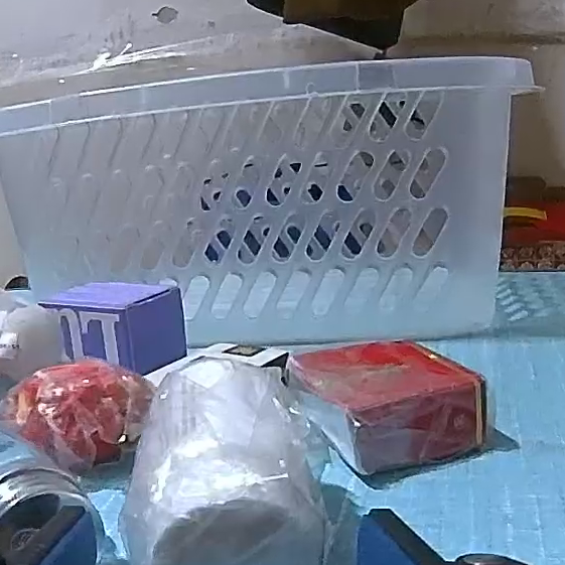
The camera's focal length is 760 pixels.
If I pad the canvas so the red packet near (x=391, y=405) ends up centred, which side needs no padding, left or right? left
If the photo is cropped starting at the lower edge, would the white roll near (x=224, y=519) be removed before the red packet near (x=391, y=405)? yes
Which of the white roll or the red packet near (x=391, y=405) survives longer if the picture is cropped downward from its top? the white roll
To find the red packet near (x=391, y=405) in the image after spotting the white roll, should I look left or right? right
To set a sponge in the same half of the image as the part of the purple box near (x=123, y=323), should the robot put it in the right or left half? left
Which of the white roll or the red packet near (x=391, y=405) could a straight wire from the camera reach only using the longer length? the red packet
